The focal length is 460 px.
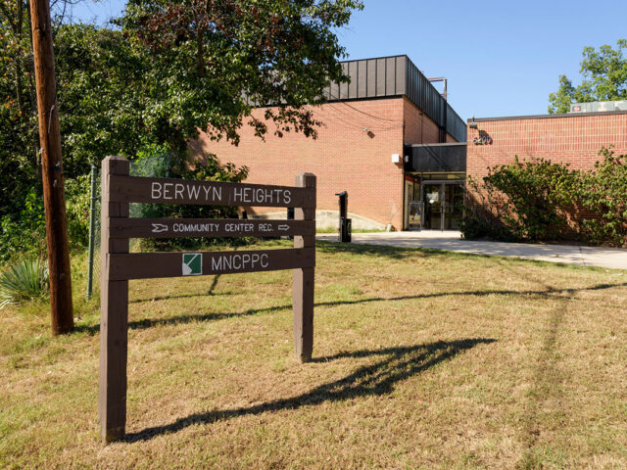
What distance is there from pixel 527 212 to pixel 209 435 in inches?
581

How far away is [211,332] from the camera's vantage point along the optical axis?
17.1ft

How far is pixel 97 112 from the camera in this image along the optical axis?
13189 mm

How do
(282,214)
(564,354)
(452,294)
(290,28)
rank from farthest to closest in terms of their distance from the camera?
(282,214), (290,28), (452,294), (564,354)

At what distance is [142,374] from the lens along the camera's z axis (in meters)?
4.11

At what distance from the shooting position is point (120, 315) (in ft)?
10.2

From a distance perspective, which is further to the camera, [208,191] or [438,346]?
[438,346]

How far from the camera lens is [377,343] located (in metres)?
4.81

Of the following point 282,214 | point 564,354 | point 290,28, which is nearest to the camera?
point 564,354

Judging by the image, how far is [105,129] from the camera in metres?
12.3

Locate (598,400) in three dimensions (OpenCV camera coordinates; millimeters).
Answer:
(2131, 1243, 3372)

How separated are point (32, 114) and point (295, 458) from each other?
51.8 feet

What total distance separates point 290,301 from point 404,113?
1556cm

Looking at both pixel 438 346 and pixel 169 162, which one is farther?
pixel 169 162

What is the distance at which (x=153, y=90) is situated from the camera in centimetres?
1117

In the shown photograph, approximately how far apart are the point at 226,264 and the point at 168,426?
3.95ft

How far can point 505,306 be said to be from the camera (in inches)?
246

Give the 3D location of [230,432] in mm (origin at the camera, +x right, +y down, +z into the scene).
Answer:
(-553, 1323, 3100)

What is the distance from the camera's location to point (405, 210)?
20.6 meters

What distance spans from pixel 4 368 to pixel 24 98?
13.9 m

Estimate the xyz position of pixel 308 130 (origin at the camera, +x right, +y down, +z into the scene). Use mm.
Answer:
(-157, -3187, 14044)

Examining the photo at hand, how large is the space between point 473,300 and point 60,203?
551 centimetres

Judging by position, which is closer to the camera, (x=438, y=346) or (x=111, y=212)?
(x=111, y=212)
